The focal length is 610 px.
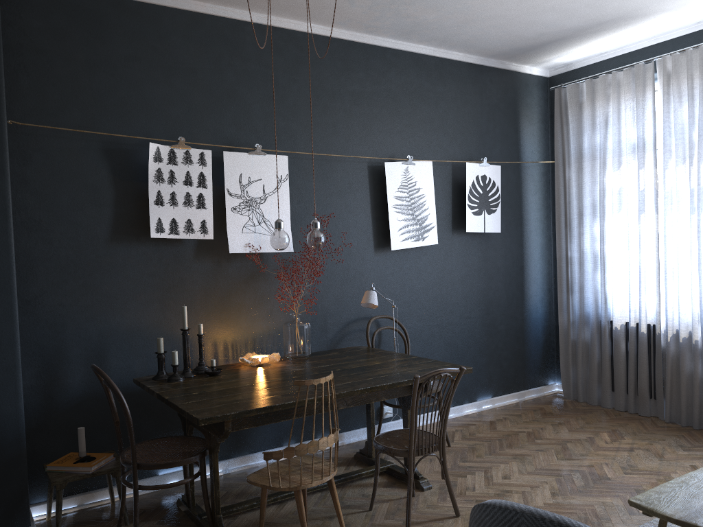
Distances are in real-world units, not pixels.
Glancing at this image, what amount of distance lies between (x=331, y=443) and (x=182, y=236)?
5.38 feet

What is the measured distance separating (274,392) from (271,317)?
116cm

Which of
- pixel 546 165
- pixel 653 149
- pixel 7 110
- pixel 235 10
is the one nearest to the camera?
pixel 7 110

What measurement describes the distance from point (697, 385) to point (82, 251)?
169 inches

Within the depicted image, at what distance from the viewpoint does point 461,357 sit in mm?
5101

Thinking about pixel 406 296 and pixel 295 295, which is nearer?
pixel 295 295

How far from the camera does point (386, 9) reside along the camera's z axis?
4.03m

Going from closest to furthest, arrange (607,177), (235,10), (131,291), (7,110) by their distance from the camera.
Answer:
(7,110) → (131,291) → (235,10) → (607,177)

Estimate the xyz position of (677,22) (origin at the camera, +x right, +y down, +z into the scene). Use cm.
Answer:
(241, -185, 450)

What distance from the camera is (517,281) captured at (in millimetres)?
5464

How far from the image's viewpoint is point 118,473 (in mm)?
3220

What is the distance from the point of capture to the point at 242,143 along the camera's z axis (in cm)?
401

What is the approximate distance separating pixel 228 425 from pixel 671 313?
137 inches

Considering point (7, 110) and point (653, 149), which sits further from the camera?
point (653, 149)

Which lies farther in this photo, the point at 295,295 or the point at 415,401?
the point at 295,295

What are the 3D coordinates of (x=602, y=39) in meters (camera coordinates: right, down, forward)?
(1.98, -1.84, 4.80)

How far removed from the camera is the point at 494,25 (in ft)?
14.4

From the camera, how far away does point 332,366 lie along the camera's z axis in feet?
12.0

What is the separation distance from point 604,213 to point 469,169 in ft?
3.93

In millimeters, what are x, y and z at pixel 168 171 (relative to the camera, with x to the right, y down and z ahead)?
(-1096, -607, 3648)

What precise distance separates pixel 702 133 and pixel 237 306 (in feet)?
11.4

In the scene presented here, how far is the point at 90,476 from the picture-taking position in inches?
124

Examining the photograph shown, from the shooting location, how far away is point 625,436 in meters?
4.39
